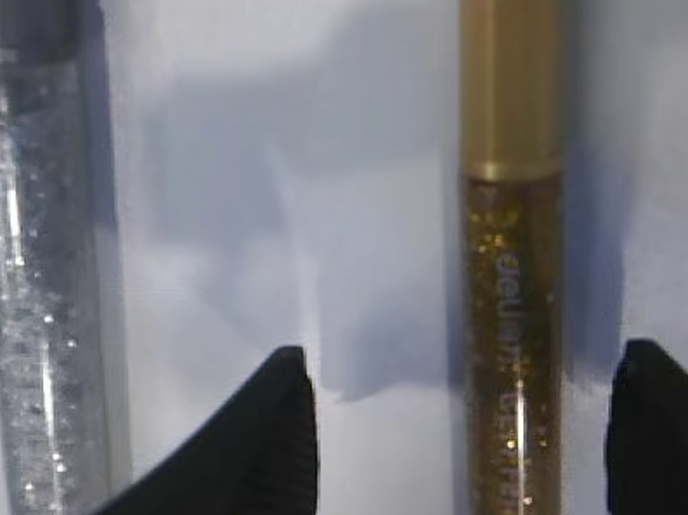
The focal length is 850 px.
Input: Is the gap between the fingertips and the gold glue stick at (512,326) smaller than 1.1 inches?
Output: yes
